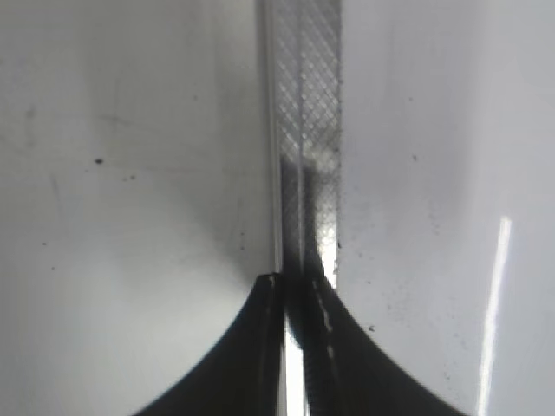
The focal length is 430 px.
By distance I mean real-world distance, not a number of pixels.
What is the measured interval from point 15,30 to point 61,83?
0.015 metres

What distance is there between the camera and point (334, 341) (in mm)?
83

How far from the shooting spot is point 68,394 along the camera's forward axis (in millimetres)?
129

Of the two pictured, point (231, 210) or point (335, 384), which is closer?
point (335, 384)

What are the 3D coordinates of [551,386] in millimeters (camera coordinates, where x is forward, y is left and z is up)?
(148, -95, -67)

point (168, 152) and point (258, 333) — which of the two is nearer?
point (258, 333)

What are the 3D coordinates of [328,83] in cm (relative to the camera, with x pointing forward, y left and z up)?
(10.3, -1.2, 2.7)

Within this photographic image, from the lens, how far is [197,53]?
0.103 m

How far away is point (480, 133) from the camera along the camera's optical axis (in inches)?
4.42

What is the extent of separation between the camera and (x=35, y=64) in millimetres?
99

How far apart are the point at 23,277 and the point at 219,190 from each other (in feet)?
0.188

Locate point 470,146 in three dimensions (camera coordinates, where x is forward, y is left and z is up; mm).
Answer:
(113, -51, 12)

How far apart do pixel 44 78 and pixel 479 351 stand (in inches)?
5.79

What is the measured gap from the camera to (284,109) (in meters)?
0.104

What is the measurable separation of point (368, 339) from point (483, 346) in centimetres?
7.4

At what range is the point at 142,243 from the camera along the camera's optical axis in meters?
0.117

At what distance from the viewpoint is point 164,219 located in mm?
115

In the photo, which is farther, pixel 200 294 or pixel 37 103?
pixel 200 294

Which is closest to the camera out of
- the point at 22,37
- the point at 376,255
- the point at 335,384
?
the point at 335,384

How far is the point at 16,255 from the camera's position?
0.113 metres

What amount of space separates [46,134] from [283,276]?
0.070 metres

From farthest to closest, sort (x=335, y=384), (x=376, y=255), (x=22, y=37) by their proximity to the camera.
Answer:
(x=376, y=255), (x=22, y=37), (x=335, y=384)

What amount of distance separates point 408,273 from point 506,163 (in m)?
0.040
